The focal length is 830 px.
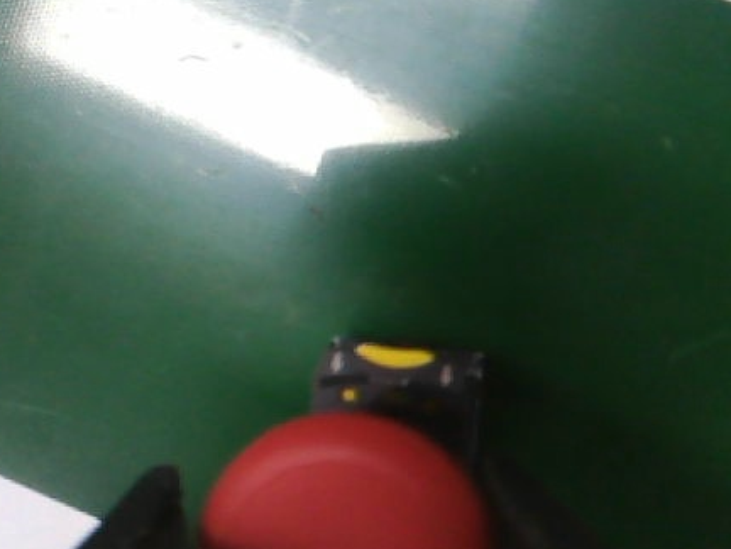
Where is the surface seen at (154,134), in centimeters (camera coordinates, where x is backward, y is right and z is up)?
(-17.1, -4.3, 2.9)

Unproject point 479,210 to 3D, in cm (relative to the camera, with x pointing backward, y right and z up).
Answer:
(-16.9, 2.3, 1.3)

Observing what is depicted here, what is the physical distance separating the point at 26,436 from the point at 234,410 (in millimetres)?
47

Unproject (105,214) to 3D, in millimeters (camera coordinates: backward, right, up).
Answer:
(-173, -54, 13)

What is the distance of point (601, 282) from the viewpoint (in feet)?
0.56

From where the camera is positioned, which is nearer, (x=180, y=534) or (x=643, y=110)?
(x=180, y=534)

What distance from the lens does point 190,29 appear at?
168 millimetres

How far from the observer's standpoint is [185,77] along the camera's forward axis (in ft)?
0.56

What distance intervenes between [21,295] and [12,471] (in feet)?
0.13

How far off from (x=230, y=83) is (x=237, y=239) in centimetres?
3.1

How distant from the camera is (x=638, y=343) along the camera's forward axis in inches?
6.70

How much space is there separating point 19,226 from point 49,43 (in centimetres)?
3.8

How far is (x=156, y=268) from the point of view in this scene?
0.17m

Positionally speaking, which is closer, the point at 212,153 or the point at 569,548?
the point at 569,548

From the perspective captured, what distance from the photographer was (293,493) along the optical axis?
9.5cm

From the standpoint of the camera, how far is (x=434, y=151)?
0.17m

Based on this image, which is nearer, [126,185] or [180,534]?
[180,534]

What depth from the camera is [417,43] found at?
0.545 feet

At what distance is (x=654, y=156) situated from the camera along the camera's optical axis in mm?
166

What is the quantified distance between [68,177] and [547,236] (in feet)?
0.33

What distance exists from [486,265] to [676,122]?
0.04 meters
